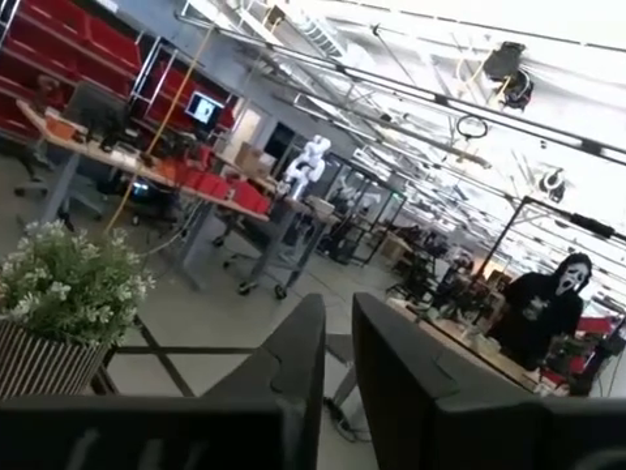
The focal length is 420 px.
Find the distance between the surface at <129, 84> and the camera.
429.3 centimeters

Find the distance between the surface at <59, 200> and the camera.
272.5 centimeters

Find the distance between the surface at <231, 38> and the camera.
510.0 centimeters

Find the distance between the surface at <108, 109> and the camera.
269.0 centimeters

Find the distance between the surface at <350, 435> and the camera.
270.1 centimeters

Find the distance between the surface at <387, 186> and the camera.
533.8 centimeters

